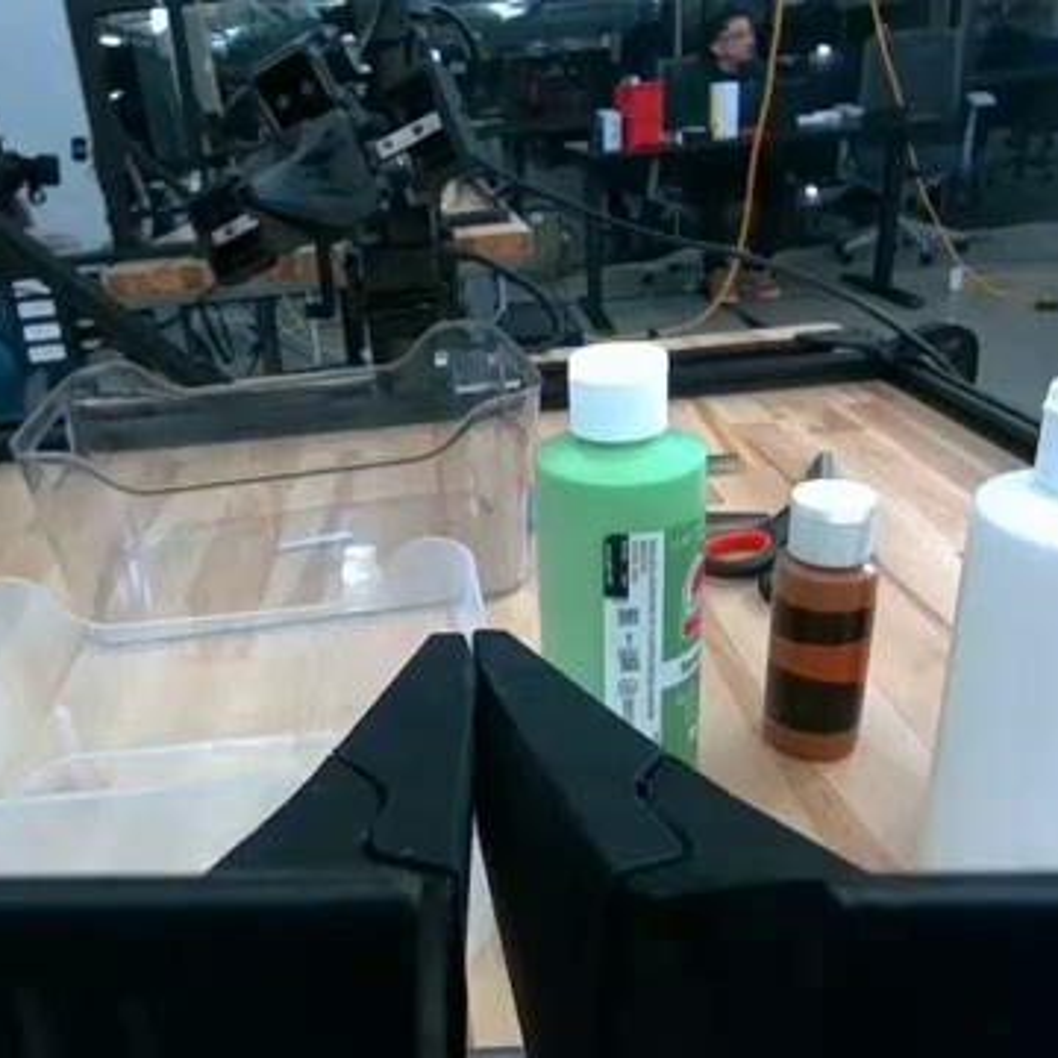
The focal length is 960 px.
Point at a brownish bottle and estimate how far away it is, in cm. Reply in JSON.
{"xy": [827, 574], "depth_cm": 31.9}
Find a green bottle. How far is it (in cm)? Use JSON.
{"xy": [624, 468], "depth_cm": 25.5}
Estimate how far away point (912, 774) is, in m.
0.34
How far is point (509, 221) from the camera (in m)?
1.79
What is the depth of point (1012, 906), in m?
0.03
